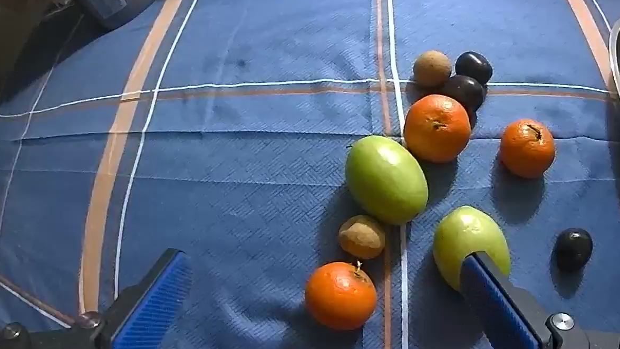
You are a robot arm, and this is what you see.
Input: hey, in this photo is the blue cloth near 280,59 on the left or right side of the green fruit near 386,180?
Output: left
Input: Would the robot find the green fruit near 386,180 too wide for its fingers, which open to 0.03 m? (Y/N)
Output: Y
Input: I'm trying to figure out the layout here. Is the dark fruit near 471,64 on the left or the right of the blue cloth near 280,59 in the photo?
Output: right
